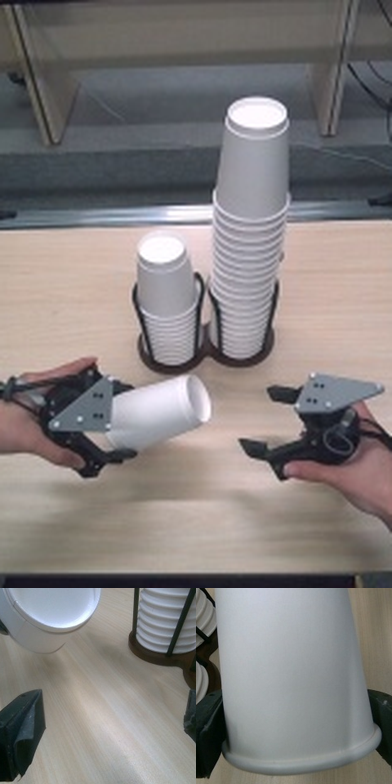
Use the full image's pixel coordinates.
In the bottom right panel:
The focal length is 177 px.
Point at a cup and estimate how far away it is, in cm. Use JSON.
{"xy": [292, 677], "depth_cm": 6.3}
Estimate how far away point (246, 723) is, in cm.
6.7
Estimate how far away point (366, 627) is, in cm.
19.1
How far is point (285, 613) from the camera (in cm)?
6.3
